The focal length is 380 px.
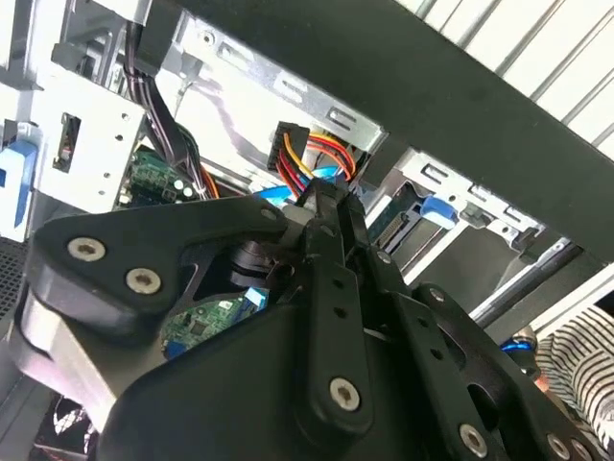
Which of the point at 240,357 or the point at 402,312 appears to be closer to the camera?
the point at 240,357

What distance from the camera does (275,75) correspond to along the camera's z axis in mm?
136

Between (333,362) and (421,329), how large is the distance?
0.103 ft

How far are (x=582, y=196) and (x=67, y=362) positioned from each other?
0.620 feet

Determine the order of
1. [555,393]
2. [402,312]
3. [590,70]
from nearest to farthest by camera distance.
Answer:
[402,312], [590,70], [555,393]

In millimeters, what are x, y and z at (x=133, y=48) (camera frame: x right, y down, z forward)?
(-62, -65, 136)

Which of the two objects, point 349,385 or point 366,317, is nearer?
point 349,385

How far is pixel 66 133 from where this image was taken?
0.157 meters

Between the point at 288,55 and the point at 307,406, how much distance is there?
111 mm

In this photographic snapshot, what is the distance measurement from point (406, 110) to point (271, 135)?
8.02 inches

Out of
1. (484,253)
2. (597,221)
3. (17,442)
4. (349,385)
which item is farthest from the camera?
(17,442)

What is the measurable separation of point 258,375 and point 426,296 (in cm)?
6.6

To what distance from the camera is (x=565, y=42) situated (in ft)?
0.963

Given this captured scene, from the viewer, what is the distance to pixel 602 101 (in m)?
0.319

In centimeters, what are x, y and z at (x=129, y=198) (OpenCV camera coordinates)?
(-14.9, -2.6, 32.1)

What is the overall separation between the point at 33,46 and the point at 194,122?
0.608 ft

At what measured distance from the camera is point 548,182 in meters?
0.156

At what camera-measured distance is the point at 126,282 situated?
0.224ft

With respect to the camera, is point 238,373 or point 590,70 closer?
point 238,373

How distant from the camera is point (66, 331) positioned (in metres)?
0.065

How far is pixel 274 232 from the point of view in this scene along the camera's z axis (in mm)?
108

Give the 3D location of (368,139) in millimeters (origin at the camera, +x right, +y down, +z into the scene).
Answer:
(25, -35, 151)

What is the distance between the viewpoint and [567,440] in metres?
0.080
